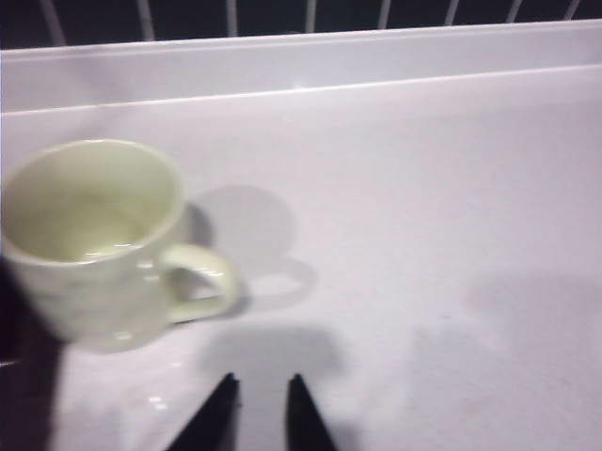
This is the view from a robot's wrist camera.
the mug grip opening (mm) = 87
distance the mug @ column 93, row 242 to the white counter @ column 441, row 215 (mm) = 260
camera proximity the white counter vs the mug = mug
